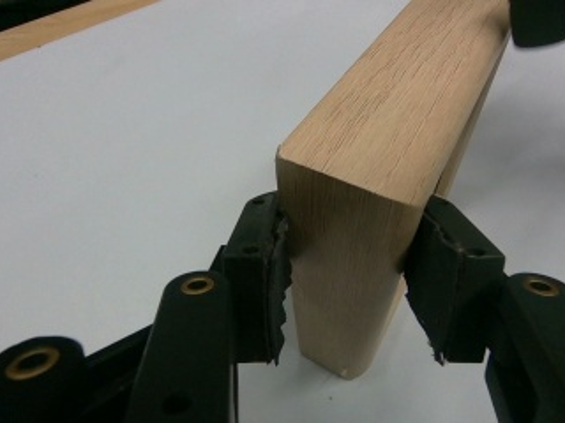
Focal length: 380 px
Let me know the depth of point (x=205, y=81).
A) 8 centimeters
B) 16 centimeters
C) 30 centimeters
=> C
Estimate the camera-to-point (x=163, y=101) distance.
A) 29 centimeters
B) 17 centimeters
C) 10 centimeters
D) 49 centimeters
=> A
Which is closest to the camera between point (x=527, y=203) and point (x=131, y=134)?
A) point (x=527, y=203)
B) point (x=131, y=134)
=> A
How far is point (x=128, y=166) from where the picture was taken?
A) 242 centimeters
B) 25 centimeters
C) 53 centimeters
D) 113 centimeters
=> B
